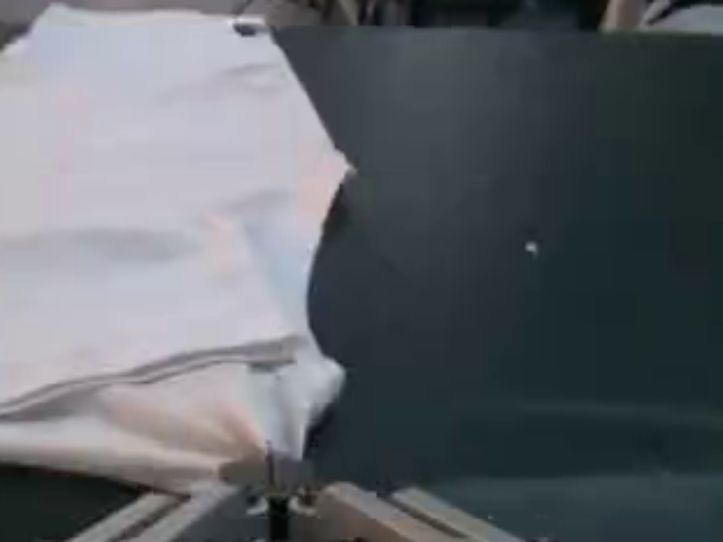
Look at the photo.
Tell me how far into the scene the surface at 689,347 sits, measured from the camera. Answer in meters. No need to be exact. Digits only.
0.30
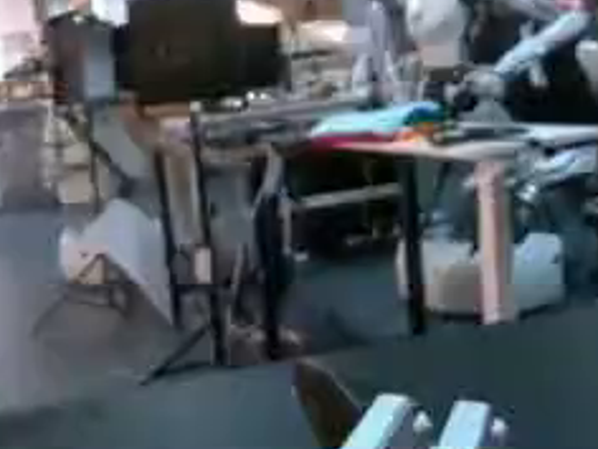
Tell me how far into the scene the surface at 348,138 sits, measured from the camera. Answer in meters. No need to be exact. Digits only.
2.23
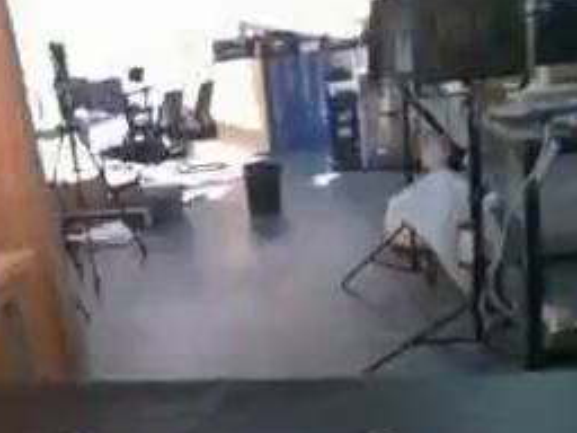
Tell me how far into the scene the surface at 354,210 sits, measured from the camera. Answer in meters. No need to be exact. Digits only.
5.36
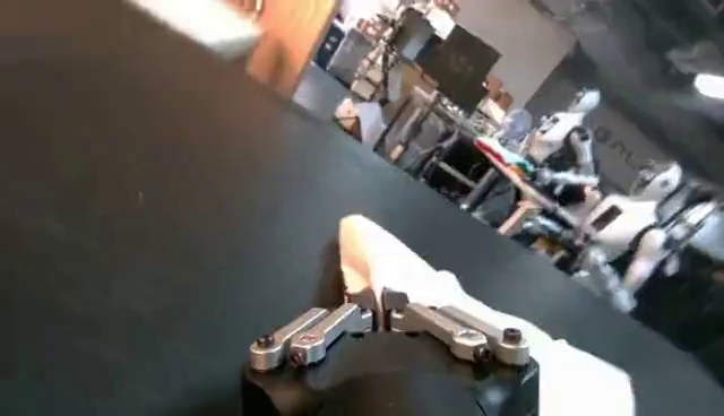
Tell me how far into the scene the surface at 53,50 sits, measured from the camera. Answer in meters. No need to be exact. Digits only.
0.29
